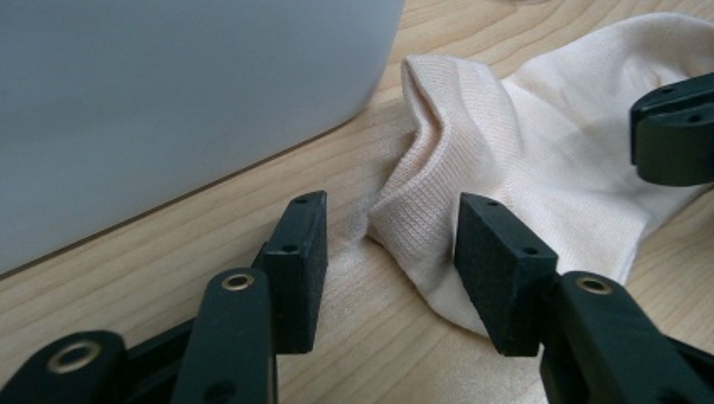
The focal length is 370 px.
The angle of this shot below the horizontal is 58 degrees.
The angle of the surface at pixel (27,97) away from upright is 6 degrees.
